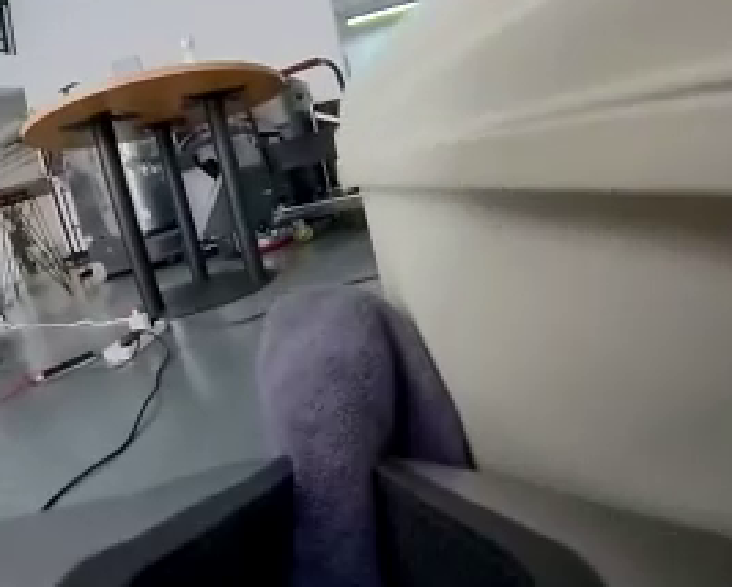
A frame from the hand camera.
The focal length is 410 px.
- between the point at 297,149 and the point at 275,34 which is further from camera
= point at 275,34
- Can you tell me whether the point at 185,67 or the point at 91,330 is closer to the camera?
= point at 185,67
- Who is nearer to the camera, the point at 42,338 or the point at 174,9?
= point at 42,338
- How much distance separates the camera from the point at 179,357, in meters? Digits only.
= 0.97
- Give an estimate of the distance between the point at 179,357 and the point at 174,9. Give it in meters. Digits only.
= 3.76
- How far apart are the point at 42,338 and the point at 275,34 in real space, point to point, in meters? Digits only.
= 3.01
